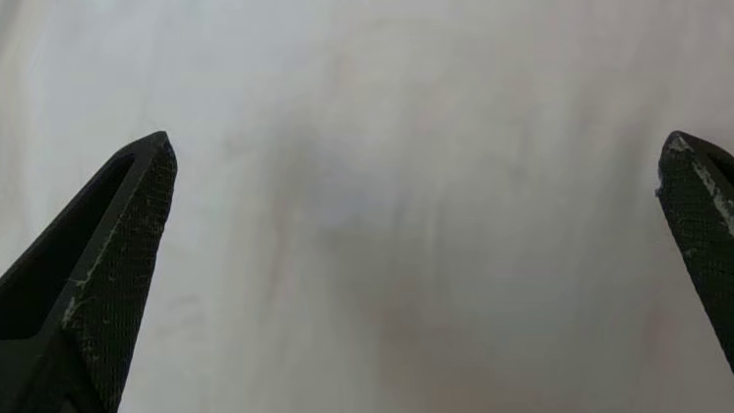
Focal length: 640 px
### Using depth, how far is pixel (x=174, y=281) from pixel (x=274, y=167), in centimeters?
I get 7 centimeters.

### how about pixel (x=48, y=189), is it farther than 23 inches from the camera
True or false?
False.

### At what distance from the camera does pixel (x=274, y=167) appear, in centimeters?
About 31 centimeters from the camera.

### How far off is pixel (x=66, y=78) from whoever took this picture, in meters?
That's 0.32 meters.

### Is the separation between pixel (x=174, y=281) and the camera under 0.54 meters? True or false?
True.

